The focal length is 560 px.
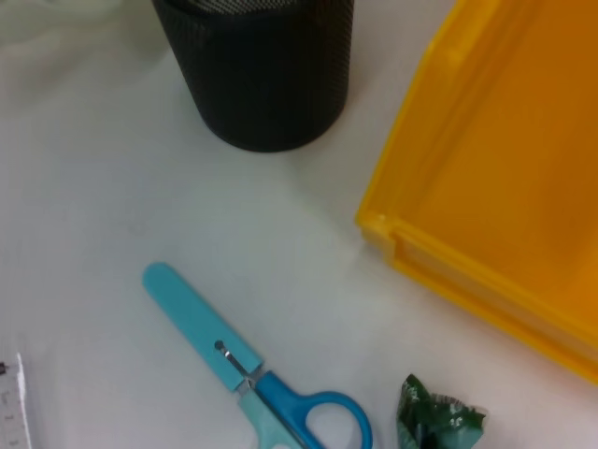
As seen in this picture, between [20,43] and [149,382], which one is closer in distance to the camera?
[149,382]

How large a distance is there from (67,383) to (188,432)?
57mm

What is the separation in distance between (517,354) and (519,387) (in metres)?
0.014

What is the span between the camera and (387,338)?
244 millimetres

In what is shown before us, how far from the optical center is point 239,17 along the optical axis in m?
0.195

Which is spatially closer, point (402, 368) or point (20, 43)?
point (402, 368)

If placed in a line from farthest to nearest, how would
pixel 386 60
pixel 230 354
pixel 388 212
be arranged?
pixel 386 60
pixel 230 354
pixel 388 212

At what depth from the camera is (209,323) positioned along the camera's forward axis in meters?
0.244

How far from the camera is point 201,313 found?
24.6 centimetres

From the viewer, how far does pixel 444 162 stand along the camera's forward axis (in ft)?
0.873

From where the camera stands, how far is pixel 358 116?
0.281 metres

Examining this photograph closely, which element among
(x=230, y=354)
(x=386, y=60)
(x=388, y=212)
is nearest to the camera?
(x=388, y=212)

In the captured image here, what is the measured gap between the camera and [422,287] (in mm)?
251

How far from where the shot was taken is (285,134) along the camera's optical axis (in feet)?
0.863

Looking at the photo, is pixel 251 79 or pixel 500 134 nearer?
pixel 251 79

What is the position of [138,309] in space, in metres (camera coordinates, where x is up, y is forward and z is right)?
(-0.037, 0.253, -0.074)

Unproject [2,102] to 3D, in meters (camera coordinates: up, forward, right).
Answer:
(0.063, 0.292, -0.155)

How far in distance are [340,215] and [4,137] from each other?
173 millimetres

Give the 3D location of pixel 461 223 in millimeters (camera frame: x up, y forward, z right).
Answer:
(1, 259, 71)

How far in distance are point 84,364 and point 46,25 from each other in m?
0.180

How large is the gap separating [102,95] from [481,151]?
0.191 metres

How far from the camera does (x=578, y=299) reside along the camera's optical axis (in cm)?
24.6

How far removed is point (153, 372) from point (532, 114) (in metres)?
0.211
